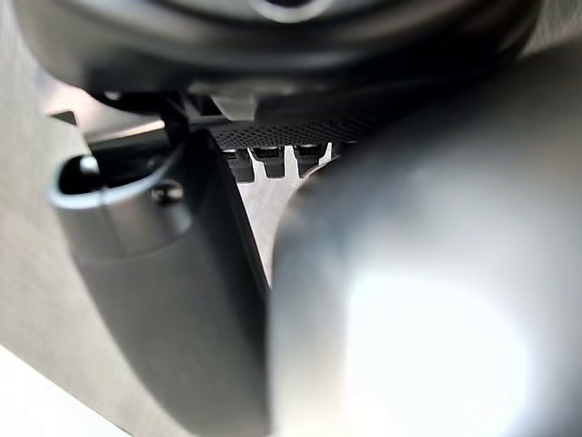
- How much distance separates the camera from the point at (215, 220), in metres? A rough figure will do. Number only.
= 0.05
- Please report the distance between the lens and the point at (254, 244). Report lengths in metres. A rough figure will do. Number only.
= 0.07
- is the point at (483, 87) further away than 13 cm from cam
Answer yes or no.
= No
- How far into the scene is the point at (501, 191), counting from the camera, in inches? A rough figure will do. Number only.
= 2
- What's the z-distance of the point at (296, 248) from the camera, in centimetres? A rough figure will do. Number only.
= 7
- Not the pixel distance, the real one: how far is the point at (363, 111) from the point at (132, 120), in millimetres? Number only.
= 47
